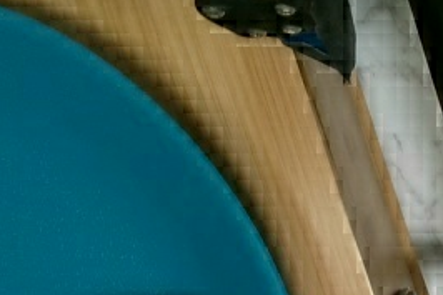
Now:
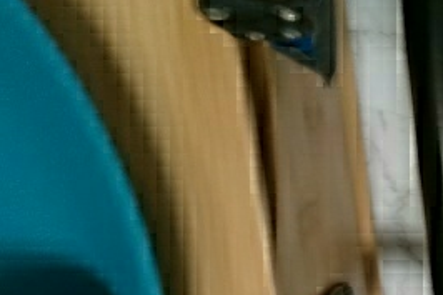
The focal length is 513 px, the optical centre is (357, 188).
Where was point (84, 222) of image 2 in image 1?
[198, 260]
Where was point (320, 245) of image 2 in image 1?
[384, 255]
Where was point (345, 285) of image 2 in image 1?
[408, 291]
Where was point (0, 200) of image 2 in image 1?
[110, 258]
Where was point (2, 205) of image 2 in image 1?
[112, 262]
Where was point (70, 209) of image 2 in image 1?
[182, 251]
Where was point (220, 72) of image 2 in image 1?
[298, 108]
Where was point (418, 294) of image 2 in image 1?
out of view
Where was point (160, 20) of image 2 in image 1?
[239, 74]
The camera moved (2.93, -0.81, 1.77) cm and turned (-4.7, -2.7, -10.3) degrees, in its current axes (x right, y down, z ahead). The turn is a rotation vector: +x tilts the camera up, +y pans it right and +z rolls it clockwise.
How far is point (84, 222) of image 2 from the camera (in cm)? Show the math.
Same point in image 1: (198, 260)
Lens distortion: small
Without the rotation = (198, 260) rotated by (4.7, 2.7, 10.3) degrees = (219, 190)
Disparity in x = 219 - 84 = 135 px
Pixels from centre = 219 - 357 = -138 px
Depth = (focal length * move right - pixels from centre * move ahead) / disparity = (513 * 2.93 - (-138) * 1.77) / 135 = (1503.09 - (-244.26)) / 135 = 1747.35 / 135 = 12.9 cm
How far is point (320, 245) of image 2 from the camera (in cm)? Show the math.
Same point in image 1: (384, 255)
Lens distortion: small
Without the rotation = (384, 255) rotated by (4.7, 2.7, 10.3) degrees = (399, 219)
Disparity in x = 399 - 320 = 79 px
Pixels from centre = 399 - 357 = 42 px
Depth = (focal length * move right - pixels from centre * move ahead) / disparity = (513 * 2.93 - 42 * 1.77) / 79 = (1503.09 - 74.34) / 79 = 1428.75 / 79 = 18.1 cm
